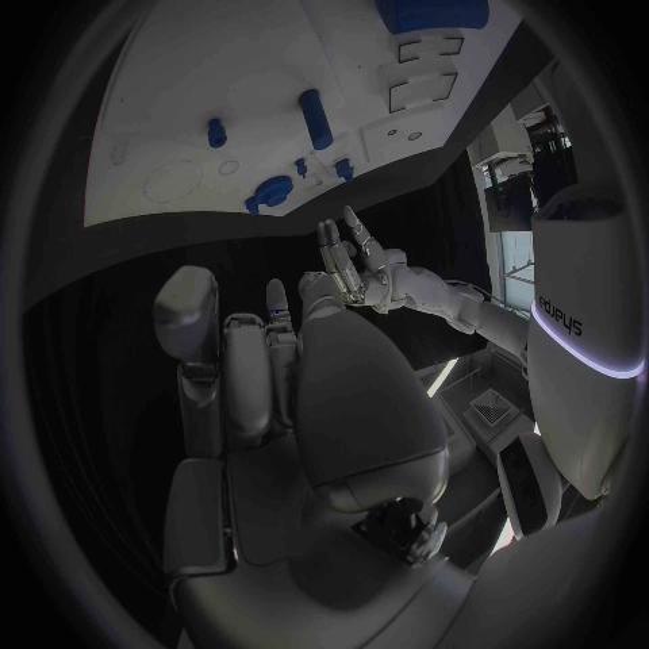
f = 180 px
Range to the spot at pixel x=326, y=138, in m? 0.104
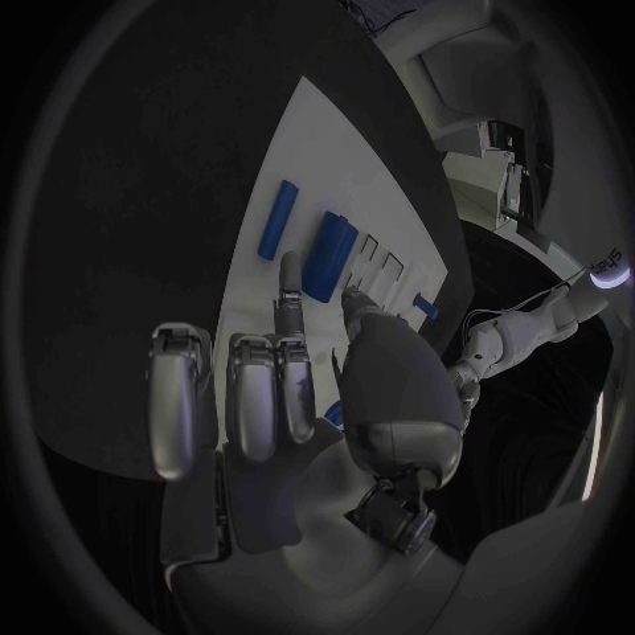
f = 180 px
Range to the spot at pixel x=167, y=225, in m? 0.102
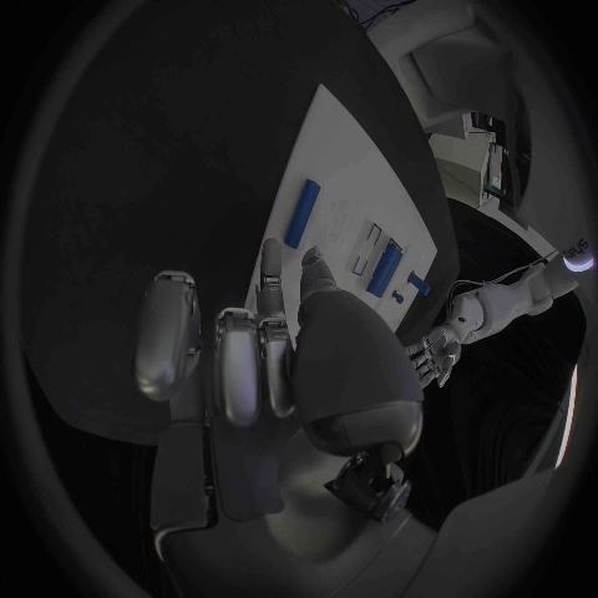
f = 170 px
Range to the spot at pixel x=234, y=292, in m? 0.166
